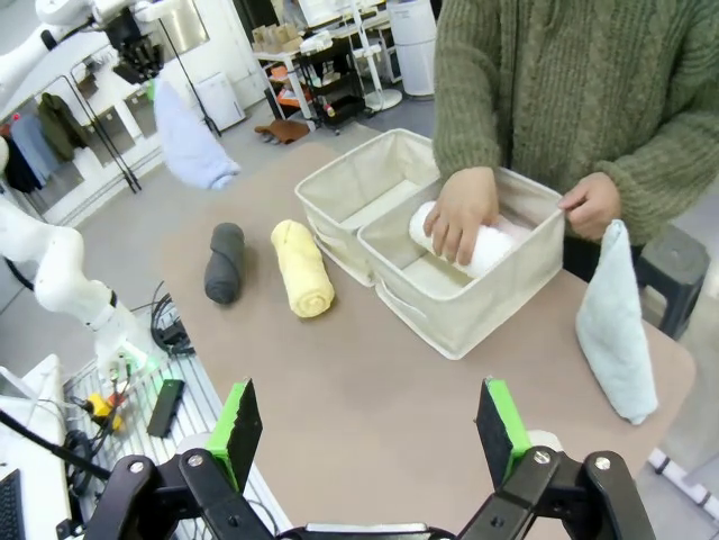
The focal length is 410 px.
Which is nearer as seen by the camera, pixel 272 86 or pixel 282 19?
pixel 282 19

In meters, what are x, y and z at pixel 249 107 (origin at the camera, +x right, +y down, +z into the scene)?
(-1.271, -1.982, 4.320)

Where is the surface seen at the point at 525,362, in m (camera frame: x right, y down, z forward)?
(0.246, 0.124, 0.566)

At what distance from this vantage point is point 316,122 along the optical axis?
131.60 inches

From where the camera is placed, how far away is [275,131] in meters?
3.496

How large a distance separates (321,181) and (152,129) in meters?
3.929

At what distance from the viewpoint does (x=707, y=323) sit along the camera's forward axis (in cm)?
131.7

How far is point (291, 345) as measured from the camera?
2.342 feet

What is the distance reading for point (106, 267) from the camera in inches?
114.27

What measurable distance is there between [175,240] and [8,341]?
3320mm

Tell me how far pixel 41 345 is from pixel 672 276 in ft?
12.941

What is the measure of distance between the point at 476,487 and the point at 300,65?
315.8 cm

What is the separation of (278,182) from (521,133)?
2.298ft

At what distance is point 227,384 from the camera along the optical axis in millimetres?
693

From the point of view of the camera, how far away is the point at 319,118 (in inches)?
129.47

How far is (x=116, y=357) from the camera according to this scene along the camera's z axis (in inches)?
35.84

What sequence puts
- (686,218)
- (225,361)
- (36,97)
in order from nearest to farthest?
(225,361) → (686,218) → (36,97)

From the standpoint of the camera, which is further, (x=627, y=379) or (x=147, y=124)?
(x=147, y=124)

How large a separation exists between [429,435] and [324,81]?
3070 mm

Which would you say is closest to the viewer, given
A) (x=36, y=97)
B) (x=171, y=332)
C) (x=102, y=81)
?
(x=171, y=332)

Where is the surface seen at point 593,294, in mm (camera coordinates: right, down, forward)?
(307, 19, 476)

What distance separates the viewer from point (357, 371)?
2.097 feet

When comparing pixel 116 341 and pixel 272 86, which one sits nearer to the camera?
pixel 116 341
